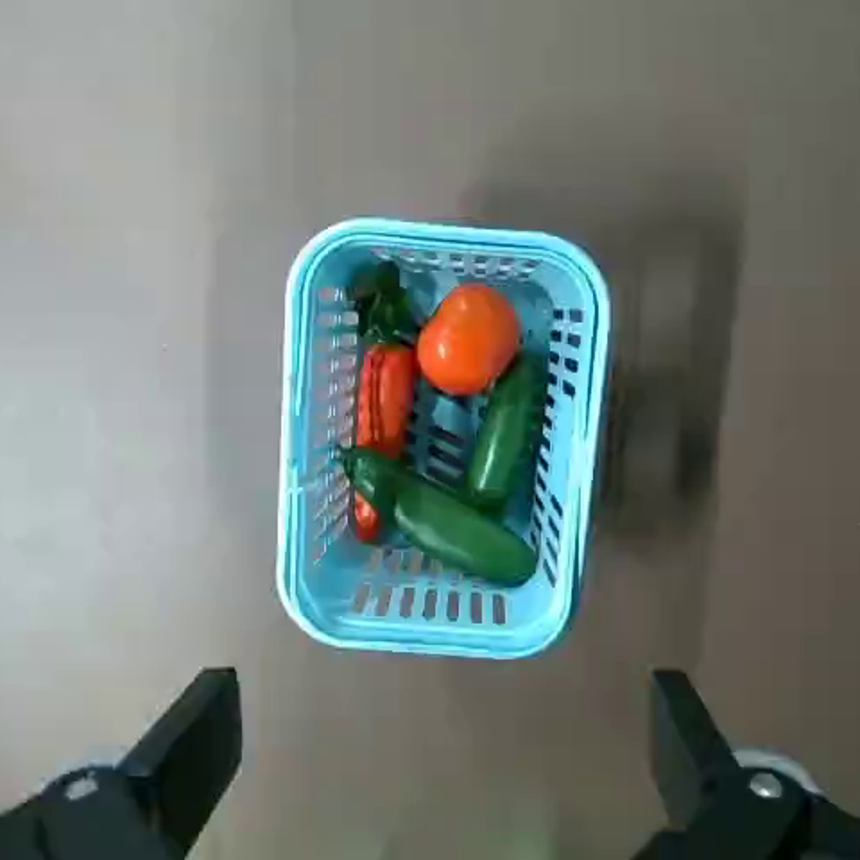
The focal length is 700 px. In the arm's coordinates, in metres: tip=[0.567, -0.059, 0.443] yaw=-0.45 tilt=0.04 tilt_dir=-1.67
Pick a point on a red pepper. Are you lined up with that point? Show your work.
Red pepper: at (382, 398)
Where the gripper would land: (472, 418)
Gap right in the picture ~ -0.069 m
Gap up in the picture ~ 0.022 m
Picture right, in the arm's axes = (cos(yaw), sin(yaw)) = (cos(-0.45), sin(-0.45)) = (0.900, -0.435)
Picture up, in the arm's axes = (-sin(yaw), cos(yaw)) = (0.435, 0.900)
Move = gap right * picture right + gap up * picture up = -0.069 * (0.900, -0.435) + 0.022 * (0.435, 0.900) = (-0.053, 0.050) m
New position = tip + move = (0.567, -0.059) + (-0.053, 0.050) = (0.514, -0.009) m
Length of the move = sqrt((-0.053)**2 + 0.050**2) = 0.073 m
Lined up (within 0.02 m)? 0.073 >= 0.02, so no
